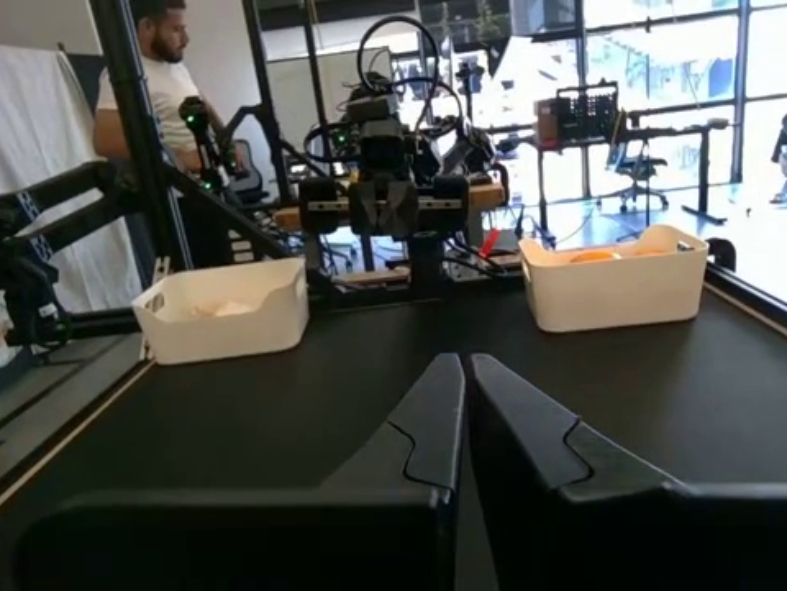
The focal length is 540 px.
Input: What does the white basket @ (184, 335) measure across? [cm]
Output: 20.0 centimeters
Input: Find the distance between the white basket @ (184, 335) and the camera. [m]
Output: 0.645 meters
